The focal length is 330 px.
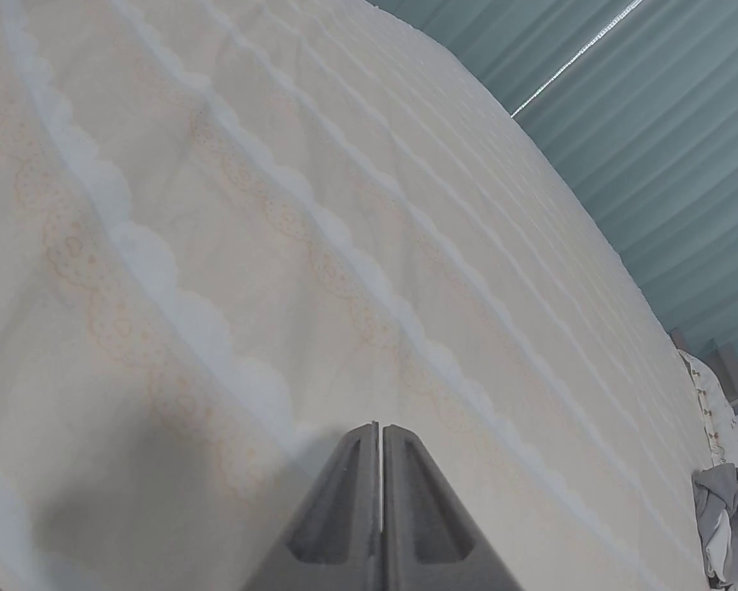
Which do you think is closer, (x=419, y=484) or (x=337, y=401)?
(x=419, y=484)

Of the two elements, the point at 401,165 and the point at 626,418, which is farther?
the point at 626,418

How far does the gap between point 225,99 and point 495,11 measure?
1.628 meters

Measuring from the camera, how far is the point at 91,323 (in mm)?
79

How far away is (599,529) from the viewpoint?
18.1 centimetres

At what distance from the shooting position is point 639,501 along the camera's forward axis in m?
0.238

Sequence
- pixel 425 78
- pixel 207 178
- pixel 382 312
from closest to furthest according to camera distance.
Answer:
pixel 207 178 < pixel 382 312 < pixel 425 78

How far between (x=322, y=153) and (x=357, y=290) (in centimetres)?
9.0

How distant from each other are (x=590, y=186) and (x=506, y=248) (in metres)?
1.378

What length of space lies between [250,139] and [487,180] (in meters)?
0.296

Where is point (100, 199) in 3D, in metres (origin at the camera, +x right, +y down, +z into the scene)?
(-0.092, -0.031, 0.092)

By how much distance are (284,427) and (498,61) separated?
1674 millimetres

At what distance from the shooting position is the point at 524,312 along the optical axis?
0.816ft

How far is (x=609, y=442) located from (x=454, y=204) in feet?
0.835

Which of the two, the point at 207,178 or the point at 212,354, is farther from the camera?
the point at 207,178

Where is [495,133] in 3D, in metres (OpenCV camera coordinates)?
(0.246, -0.312, 0.575)

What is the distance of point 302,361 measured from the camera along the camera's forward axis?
117mm

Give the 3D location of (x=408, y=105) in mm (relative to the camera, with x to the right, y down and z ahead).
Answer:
(43, -209, 330)

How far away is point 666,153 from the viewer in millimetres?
1021

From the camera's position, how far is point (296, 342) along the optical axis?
0.391 ft

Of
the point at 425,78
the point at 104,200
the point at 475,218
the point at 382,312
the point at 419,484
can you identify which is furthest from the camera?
the point at 425,78

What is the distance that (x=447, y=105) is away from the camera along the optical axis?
1.447 ft

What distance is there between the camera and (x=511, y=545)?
0.436ft
